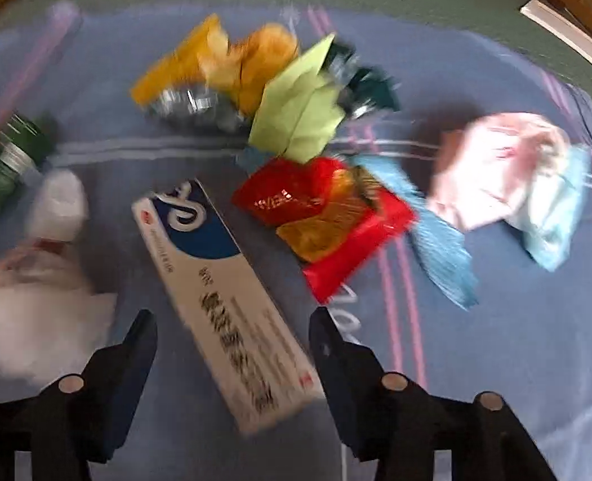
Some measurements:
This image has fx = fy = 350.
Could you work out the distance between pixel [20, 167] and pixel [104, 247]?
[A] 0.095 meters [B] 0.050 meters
[A]
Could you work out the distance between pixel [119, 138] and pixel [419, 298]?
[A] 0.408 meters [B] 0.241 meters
[B]
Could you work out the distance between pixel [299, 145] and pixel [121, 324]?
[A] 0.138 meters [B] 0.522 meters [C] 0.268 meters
[A]
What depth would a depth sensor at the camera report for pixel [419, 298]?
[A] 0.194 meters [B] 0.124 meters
[A]
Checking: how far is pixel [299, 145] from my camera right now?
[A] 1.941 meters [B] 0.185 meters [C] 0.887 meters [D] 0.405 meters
[B]
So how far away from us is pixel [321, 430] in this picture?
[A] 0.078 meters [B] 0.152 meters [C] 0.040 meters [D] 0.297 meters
[B]
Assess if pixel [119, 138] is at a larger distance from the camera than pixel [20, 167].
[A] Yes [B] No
[A]
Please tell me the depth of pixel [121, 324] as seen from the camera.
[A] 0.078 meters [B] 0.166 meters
[B]
